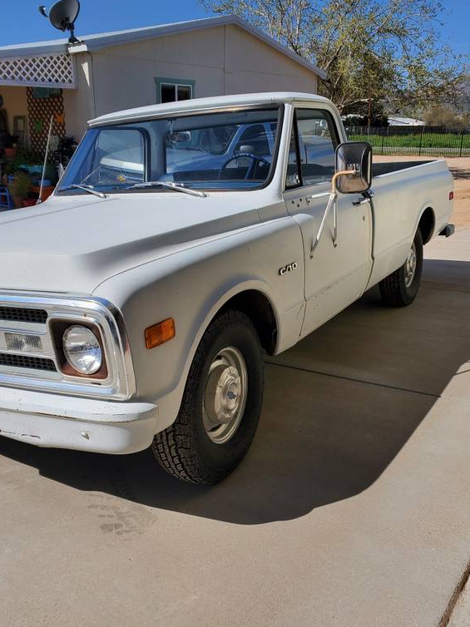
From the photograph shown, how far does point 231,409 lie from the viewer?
297 cm

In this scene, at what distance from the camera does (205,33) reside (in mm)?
13403

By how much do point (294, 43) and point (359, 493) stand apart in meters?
22.2

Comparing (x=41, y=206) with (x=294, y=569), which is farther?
(x=41, y=206)

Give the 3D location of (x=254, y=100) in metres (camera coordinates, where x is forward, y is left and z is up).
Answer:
(3.58, -0.12, 1.31)

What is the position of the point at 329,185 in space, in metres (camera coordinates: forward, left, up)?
(3.95, -0.64, 0.86)

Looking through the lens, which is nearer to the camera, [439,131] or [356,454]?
[356,454]

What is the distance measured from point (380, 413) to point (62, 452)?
1.91 meters

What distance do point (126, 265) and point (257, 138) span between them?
5.06 feet

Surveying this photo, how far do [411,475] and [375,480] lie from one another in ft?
0.64

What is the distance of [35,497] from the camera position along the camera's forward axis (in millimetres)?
2854

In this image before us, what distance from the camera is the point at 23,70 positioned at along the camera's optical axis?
1108 cm

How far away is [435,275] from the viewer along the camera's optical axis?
725cm

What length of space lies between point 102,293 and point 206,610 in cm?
123

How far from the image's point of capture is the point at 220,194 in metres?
3.40

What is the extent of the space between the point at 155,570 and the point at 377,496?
1107 mm

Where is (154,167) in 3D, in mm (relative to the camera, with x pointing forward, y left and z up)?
(3736, 519, 939)

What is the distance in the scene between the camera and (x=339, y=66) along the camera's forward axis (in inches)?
824

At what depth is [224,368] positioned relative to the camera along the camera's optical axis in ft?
9.42

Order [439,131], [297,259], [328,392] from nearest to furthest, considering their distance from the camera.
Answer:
1. [297,259]
2. [328,392]
3. [439,131]

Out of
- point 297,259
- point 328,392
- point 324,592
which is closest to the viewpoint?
point 324,592

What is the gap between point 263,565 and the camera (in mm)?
2383

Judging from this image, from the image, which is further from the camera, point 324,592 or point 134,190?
point 134,190
